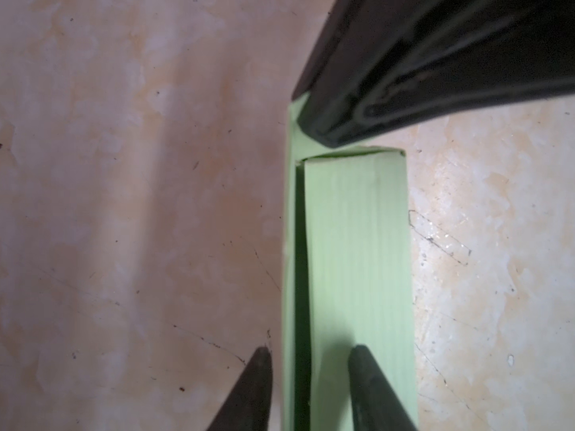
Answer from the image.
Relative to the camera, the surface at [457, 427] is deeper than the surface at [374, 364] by 10.7 centimetres.
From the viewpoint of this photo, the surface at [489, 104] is 5.9 centimetres away.
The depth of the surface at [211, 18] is 20.7 centimetres.
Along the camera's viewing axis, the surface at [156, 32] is 20.9 centimetres out.
